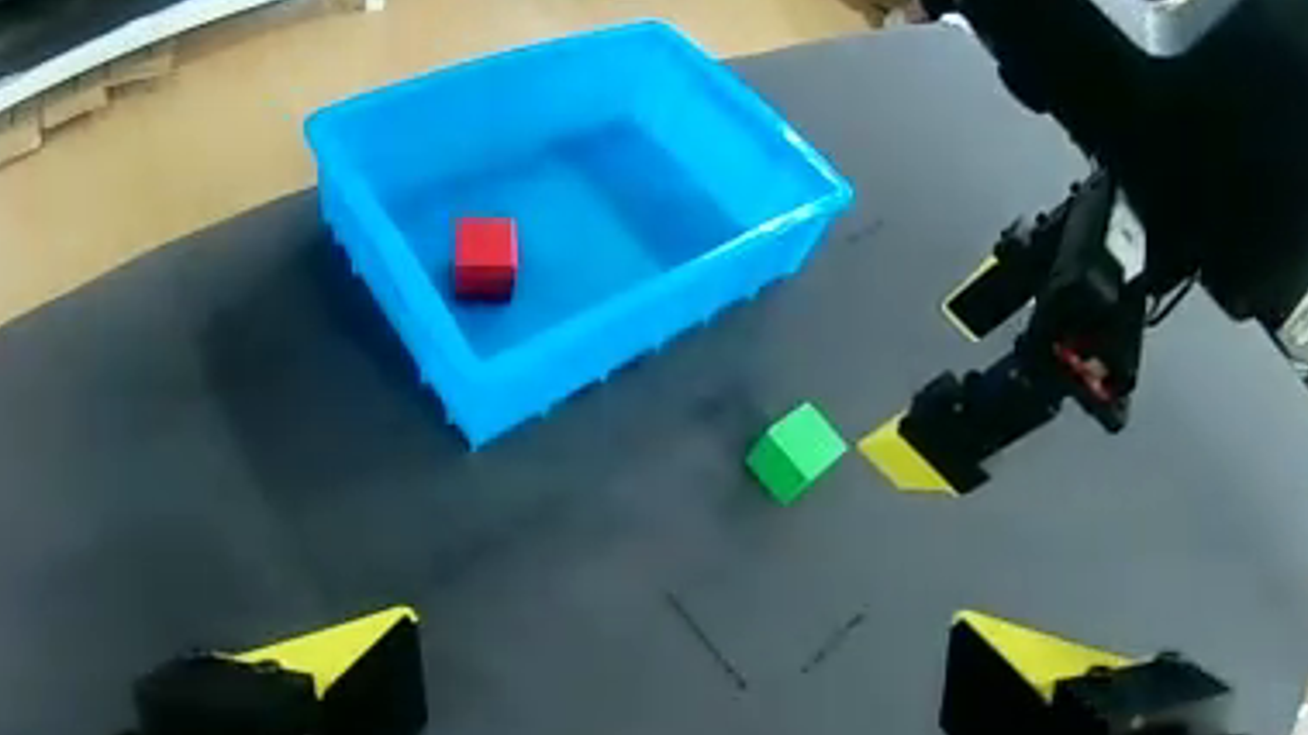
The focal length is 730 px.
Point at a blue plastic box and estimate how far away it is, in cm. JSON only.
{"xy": [660, 194], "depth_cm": 42.2}
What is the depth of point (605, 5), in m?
1.843
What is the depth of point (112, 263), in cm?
102.8
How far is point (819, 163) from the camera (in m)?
0.369
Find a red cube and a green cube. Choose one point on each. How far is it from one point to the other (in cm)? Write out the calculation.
Red cube: pixel (484, 270), depth ≈ 32.6 cm
Green cube: pixel (798, 446), depth ≈ 32.0 cm
Gap across the image ≈ 16.4 cm
Depth gap = 32.6 - 32.0 = 0.6 cm
Distance = √(gap across the image² + depth gap²) = √(16.4² + 0.6²) = 16.4 cm
